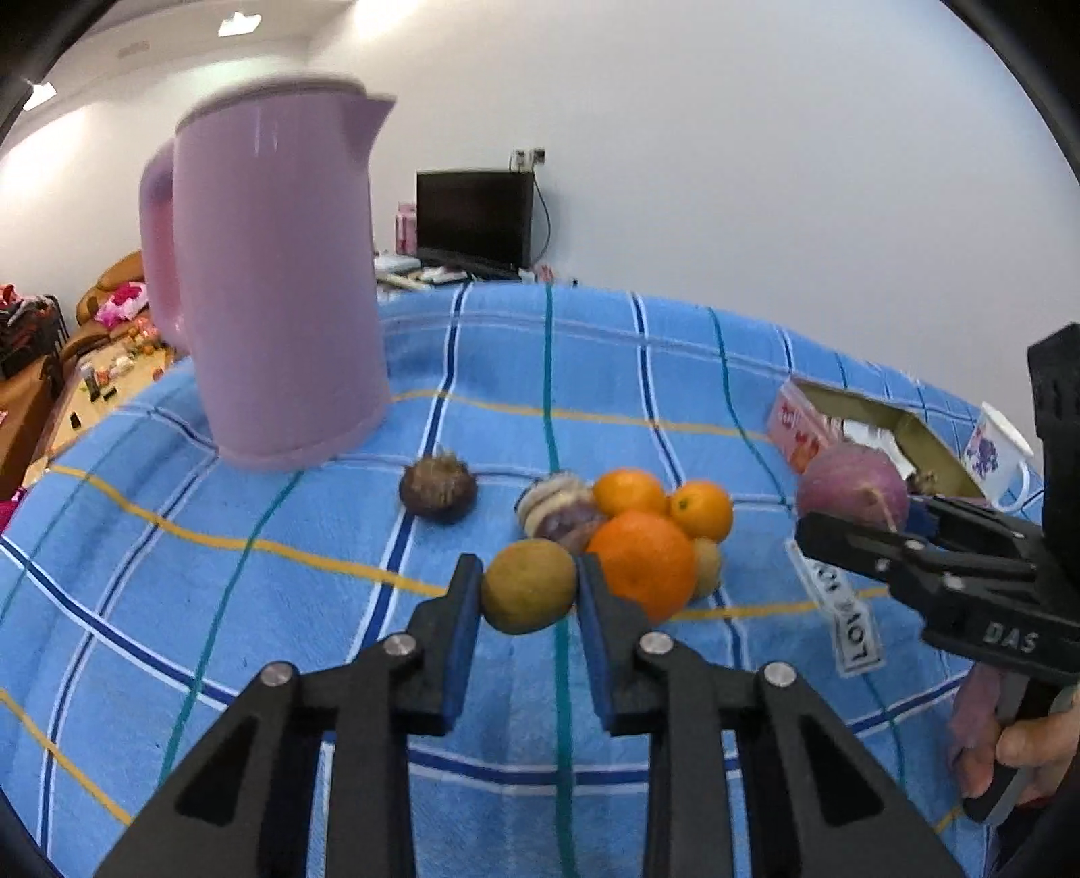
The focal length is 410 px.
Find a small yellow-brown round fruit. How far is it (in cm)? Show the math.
Location: (530, 583)
Endpoints: (528, 539), (528, 632)
Size in pixels = 632 − 539 = 93 px
True size ≈ 2.6 cm
Distance from the camera = focal length × true size / size in pixels = 410 × 2.6 / 93 = 11.5 cm
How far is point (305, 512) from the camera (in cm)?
19.7
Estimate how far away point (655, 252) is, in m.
1.335
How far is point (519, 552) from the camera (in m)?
0.111
